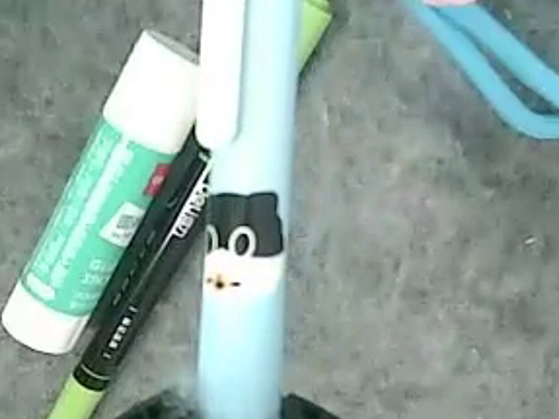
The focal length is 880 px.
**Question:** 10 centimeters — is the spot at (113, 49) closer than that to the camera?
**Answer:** No.

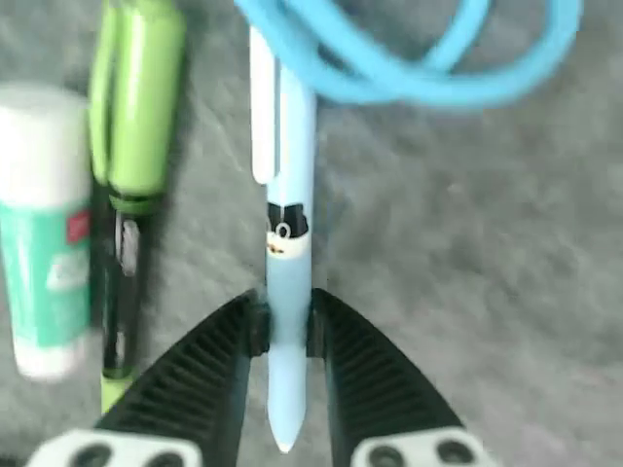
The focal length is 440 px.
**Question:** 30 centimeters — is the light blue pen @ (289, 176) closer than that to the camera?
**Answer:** Yes.

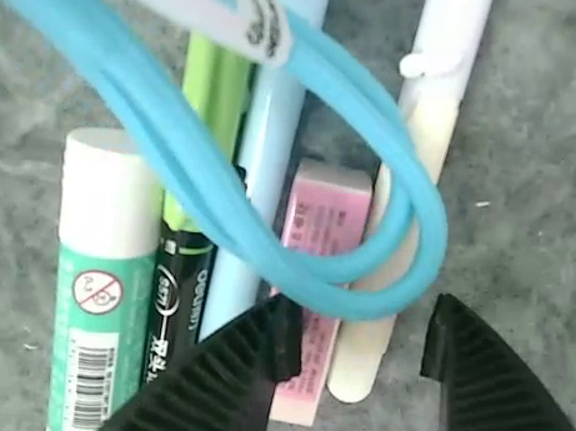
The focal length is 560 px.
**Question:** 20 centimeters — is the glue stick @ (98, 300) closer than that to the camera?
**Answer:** Yes.

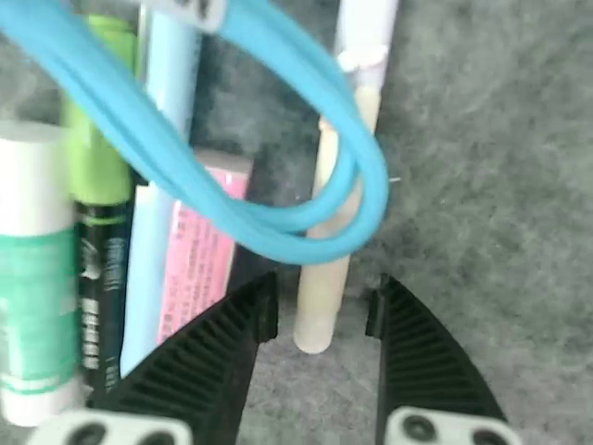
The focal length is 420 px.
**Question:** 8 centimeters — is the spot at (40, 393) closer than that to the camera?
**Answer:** No.

